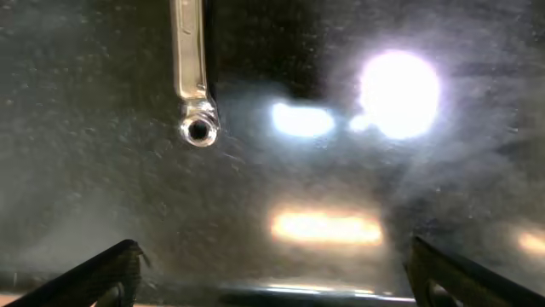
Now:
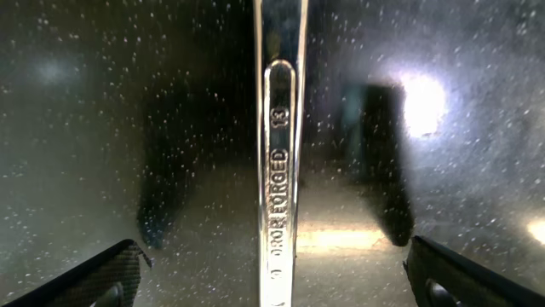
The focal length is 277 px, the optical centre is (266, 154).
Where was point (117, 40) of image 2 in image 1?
out of view
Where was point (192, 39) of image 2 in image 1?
out of view
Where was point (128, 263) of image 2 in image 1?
on the gripper
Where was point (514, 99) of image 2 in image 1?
out of view
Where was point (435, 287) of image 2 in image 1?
on the gripper
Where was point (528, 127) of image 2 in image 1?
out of view
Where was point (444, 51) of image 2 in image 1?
out of view
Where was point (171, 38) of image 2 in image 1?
out of view
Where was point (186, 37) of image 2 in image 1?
out of view
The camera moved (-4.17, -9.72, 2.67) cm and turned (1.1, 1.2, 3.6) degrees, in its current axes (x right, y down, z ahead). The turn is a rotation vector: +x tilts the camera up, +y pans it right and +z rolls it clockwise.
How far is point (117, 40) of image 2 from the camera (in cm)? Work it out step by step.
In image 1: out of view, so can't triangulate
Depth by eye ≈ 7.2 cm
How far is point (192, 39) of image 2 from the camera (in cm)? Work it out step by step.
In image 1: out of view, so can't triangulate
Depth by eye ≈ 7.1 cm
